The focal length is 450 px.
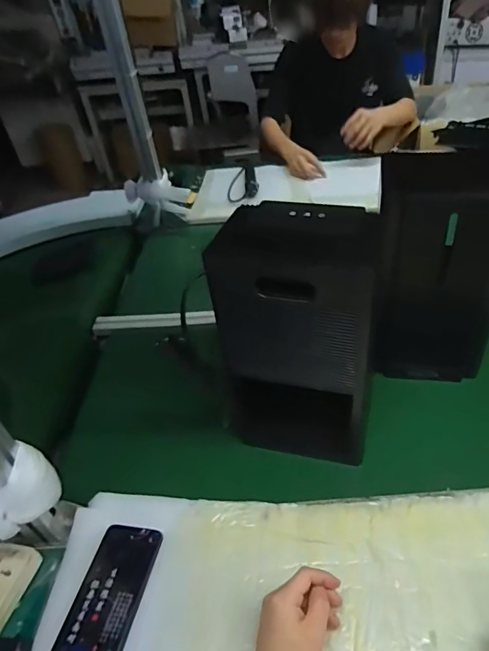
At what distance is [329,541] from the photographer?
571 millimetres

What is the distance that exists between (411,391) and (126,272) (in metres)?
0.76

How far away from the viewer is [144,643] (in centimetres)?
52.2

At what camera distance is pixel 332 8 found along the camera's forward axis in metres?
1.39

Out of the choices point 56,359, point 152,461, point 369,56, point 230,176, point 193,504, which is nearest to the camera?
point 193,504

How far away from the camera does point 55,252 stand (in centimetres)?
131.4

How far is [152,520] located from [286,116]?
5.506 ft

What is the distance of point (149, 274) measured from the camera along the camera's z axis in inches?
45.52

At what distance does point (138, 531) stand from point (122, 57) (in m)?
0.97

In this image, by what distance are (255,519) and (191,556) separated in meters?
0.09

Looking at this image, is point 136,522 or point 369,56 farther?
point 369,56

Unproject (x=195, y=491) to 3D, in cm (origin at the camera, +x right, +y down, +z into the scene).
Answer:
(-7.9, 28.5, 79.4)

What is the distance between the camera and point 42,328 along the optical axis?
1.02 m

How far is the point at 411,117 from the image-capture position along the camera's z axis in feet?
5.15

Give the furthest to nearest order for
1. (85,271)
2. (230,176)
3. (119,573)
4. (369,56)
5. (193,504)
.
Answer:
(369,56)
(230,176)
(85,271)
(193,504)
(119,573)

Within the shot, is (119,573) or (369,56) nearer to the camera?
(119,573)

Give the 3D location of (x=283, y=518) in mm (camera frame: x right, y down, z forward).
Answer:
(56, 258, 605)

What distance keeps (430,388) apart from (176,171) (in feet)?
3.65

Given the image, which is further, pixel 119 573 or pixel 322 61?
pixel 322 61

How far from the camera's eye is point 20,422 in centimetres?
79.2

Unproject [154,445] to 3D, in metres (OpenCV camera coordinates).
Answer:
(-0.144, 0.199, 0.777)

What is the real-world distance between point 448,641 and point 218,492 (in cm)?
42.5

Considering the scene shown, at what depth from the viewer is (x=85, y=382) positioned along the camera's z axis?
35.01 inches
